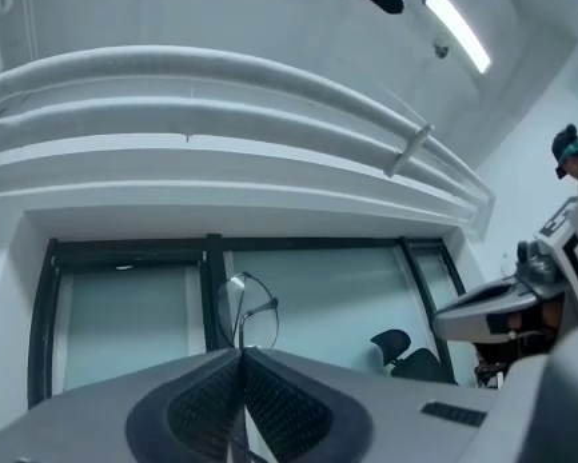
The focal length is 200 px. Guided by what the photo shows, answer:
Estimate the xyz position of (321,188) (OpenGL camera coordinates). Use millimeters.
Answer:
(191, 252, -1209)

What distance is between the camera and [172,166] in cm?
80.2

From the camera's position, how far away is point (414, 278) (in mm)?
1596

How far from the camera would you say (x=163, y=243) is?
88.3 cm

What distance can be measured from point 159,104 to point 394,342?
1564 millimetres

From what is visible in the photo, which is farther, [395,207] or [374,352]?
[395,207]

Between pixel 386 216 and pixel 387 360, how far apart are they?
891 mm

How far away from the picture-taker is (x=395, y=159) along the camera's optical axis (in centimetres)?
119.9

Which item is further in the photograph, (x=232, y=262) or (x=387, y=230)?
(x=387, y=230)

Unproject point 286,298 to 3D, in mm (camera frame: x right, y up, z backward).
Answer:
(-7, -367, -1079)

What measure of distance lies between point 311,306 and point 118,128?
1.25 meters

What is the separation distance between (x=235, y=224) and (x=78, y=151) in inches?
32.15

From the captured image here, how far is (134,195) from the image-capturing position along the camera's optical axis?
677 mm

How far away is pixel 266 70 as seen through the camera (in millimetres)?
613

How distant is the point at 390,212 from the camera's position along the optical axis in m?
1.42

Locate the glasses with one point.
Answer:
(247,307)

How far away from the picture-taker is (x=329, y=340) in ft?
3.40

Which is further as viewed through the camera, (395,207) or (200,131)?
(395,207)
